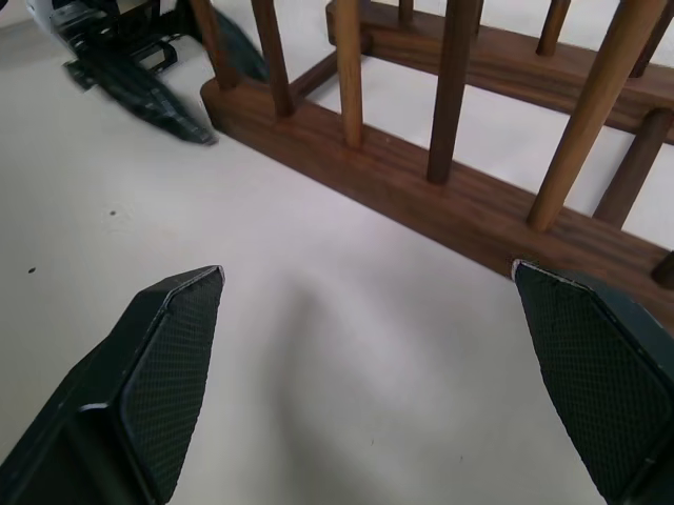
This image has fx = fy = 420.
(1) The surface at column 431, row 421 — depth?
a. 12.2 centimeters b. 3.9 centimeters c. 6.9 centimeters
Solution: a
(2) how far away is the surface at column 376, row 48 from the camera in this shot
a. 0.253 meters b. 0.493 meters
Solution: a
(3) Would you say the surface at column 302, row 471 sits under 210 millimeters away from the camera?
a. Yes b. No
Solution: a
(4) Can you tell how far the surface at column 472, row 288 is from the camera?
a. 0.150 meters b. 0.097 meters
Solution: a
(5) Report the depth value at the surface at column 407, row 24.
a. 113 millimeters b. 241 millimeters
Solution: b
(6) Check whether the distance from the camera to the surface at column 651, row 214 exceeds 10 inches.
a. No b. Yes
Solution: a
